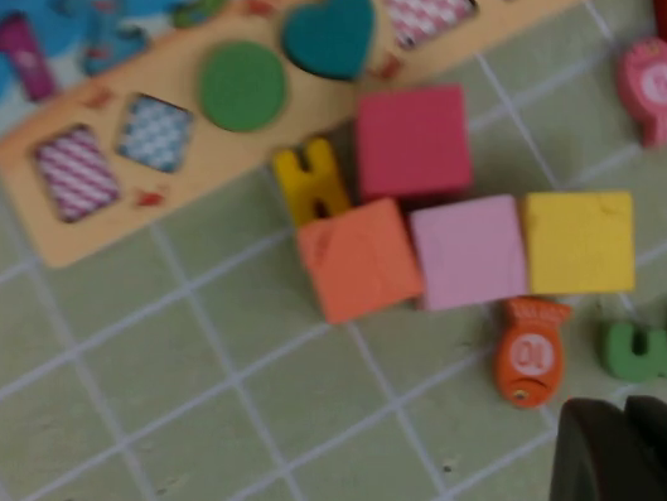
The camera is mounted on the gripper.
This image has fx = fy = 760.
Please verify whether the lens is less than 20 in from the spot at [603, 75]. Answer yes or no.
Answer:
Yes
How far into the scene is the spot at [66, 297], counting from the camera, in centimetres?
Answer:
30.9 cm
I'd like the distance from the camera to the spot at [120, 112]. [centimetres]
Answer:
31.9 cm
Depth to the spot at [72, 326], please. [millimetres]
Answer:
308 mm
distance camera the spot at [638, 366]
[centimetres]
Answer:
29.7 cm
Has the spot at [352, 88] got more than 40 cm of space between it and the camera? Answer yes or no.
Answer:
No
